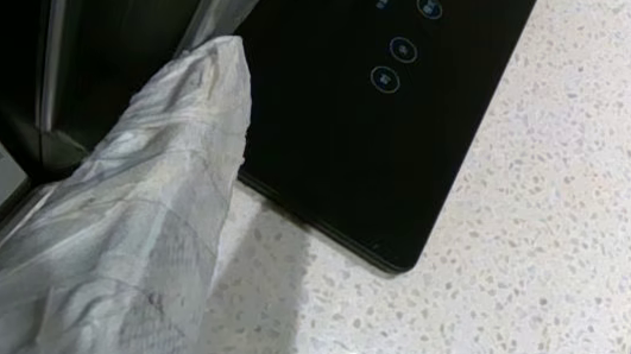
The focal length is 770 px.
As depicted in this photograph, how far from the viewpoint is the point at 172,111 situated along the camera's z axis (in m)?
0.107

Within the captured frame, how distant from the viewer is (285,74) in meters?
0.293

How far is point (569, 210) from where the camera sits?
1.052 ft

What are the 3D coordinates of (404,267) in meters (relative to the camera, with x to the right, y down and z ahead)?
(0.032, 0.032, 0.276)

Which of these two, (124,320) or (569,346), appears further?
(569,346)

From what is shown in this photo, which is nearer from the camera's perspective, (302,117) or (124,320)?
(124,320)

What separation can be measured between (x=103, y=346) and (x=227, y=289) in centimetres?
18.0

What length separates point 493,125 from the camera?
32.6 centimetres

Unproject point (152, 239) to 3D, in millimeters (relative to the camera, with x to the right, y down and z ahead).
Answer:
(-17, 7, 90)

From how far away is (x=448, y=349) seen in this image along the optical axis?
0.274 meters

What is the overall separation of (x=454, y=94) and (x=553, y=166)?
55mm

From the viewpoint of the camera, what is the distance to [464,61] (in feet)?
1.082

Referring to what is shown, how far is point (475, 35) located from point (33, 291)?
28.5 centimetres

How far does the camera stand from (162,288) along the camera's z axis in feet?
0.297

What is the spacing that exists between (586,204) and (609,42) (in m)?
0.107

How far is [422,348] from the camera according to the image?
27.1cm

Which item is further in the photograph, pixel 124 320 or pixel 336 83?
pixel 336 83

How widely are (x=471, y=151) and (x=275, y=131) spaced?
0.277 feet

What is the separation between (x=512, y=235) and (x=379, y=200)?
61 millimetres

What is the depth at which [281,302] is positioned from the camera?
26.2 cm

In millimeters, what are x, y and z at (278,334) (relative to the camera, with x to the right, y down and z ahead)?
(-10, 49, 258)
